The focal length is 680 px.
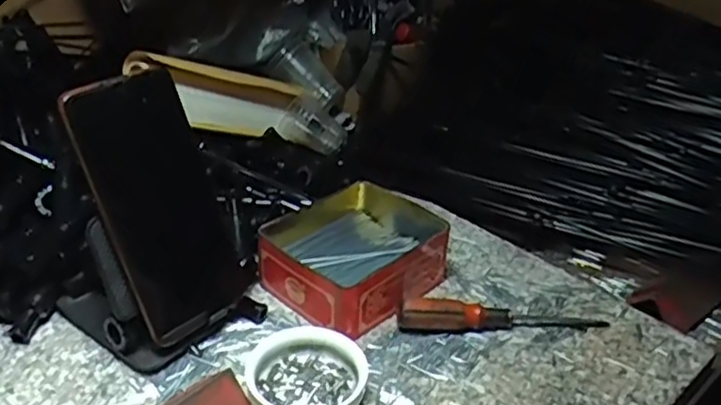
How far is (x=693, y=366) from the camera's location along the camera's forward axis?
46.1 centimetres

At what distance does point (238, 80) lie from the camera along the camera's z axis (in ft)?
2.180

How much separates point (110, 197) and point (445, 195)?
0.324m

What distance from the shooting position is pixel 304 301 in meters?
0.482

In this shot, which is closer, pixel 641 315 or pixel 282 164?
pixel 641 315

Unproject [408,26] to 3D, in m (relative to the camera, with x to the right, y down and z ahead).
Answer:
(0.057, -0.208, 0.801)

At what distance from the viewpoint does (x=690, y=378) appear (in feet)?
1.488

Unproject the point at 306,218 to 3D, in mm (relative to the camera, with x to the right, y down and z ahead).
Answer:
(-45, 14, 562)

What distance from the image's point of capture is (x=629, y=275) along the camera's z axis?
1.938 feet

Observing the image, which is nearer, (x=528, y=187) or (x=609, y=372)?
(x=609, y=372)

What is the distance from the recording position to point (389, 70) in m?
0.812

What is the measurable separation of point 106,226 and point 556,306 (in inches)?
12.77

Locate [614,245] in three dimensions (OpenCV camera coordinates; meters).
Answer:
(0.223, 0.038, 0.596)

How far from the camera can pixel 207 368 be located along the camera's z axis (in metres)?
0.446

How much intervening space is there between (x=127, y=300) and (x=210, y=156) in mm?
173

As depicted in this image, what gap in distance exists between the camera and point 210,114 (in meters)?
0.646

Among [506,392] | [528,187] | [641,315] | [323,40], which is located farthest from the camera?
[323,40]

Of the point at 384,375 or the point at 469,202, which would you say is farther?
the point at 469,202

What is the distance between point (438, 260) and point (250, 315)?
15.8 cm

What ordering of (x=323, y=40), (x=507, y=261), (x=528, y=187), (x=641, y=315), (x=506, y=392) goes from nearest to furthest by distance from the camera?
(x=506, y=392)
(x=641, y=315)
(x=507, y=261)
(x=528, y=187)
(x=323, y=40)

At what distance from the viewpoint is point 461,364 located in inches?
17.96

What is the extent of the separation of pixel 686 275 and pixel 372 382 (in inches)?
12.02

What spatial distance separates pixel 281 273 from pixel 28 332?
0.176 metres
